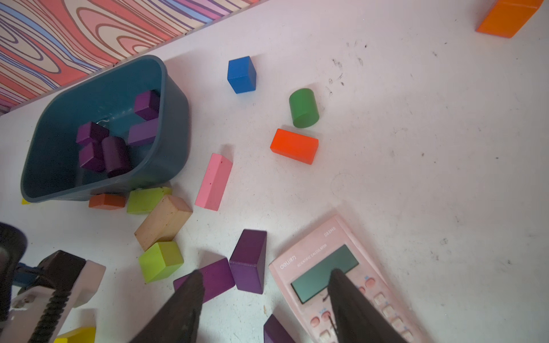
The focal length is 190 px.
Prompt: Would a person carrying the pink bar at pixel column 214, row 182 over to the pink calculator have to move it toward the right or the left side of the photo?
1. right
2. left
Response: 1. right

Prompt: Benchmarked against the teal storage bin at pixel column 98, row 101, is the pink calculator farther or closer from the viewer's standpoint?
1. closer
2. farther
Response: 1. closer

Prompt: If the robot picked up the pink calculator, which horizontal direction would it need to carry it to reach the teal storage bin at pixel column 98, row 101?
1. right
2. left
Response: 2. left

